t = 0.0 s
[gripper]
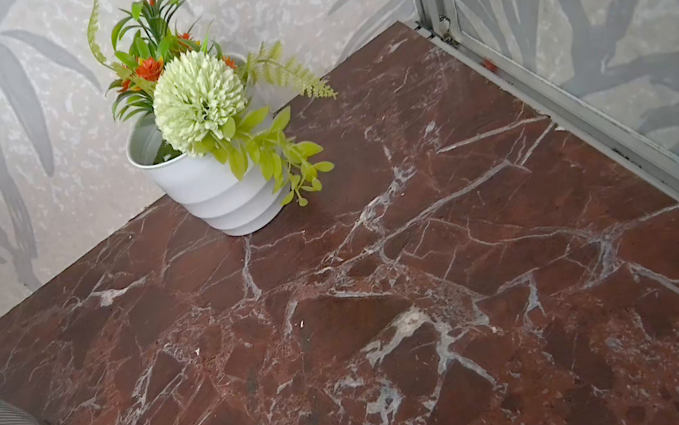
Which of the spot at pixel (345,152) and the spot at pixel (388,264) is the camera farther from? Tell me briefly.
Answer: The farther one is the spot at pixel (345,152).
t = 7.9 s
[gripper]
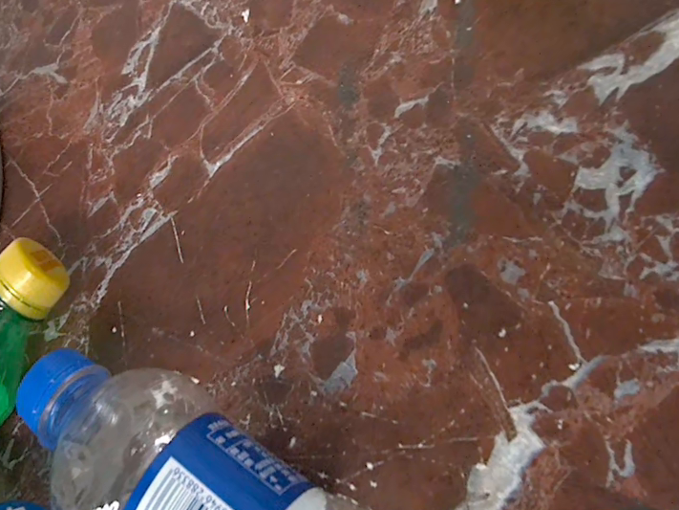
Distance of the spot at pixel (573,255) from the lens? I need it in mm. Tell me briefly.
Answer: That's 229 millimetres.
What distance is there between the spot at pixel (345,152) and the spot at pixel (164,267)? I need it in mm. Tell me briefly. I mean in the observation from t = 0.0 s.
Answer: Close to 220 millimetres.
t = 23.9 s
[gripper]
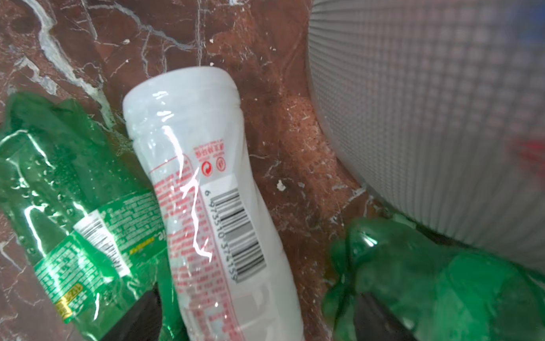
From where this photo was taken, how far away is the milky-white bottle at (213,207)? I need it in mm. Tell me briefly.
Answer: Somewhere near 110 millimetres.
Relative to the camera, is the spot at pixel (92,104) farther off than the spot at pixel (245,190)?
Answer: Yes.
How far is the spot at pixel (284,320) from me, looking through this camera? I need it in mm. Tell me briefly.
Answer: Close to 114 millimetres.
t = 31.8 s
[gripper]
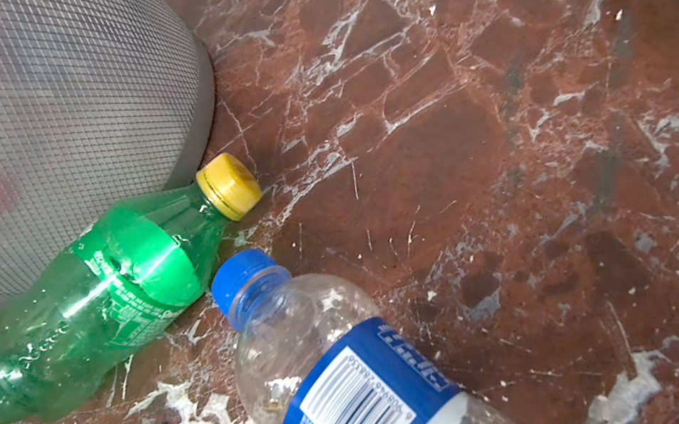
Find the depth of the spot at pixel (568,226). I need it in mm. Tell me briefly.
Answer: Approximately 201 millimetres.
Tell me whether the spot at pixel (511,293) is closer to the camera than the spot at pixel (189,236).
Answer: Yes.
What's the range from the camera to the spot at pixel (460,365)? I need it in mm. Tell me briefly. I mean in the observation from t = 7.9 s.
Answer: 233 millimetres.
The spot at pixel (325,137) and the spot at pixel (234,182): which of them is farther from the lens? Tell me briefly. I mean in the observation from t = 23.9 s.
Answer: Probably the spot at pixel (325,137).
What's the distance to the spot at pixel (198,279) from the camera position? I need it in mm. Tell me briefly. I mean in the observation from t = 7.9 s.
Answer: Roughly 275 millimetres from the viewpoint.
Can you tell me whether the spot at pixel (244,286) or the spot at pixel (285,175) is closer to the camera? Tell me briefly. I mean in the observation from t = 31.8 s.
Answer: The spot at pixel (244,286) is nearer the lens.
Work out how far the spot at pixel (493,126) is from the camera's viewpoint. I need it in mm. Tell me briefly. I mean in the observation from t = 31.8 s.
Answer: It's about 233 millimetres away.
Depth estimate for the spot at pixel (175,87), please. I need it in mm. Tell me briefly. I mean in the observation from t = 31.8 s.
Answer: 300 millimetres, roughly.
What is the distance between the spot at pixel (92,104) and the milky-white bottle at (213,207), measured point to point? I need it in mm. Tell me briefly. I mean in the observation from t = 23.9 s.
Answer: Somewhere around 122 millimetres.
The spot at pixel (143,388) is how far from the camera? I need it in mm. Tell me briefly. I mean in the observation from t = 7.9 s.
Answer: About 217 millimetres from the camera.
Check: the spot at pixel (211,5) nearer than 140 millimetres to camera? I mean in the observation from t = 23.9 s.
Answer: No.
